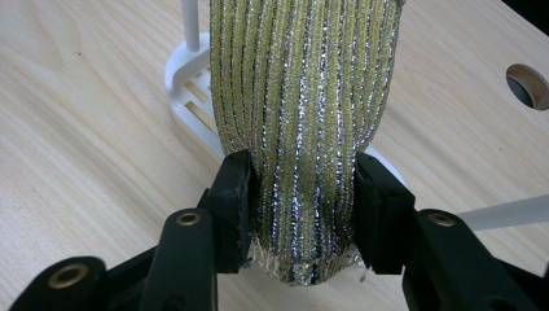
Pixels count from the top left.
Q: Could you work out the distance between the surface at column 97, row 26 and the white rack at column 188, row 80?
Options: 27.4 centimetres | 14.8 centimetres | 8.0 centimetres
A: 8.0 centimetres
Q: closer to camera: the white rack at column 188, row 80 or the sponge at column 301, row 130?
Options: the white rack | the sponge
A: the sponge
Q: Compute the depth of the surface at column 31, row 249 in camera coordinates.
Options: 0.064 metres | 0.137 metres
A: 0.137 metres
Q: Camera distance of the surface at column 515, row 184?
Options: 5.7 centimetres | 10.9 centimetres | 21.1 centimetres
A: 21.1 centimetres
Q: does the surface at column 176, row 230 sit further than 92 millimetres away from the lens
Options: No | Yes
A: No
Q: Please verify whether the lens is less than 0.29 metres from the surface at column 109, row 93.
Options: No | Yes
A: Yes
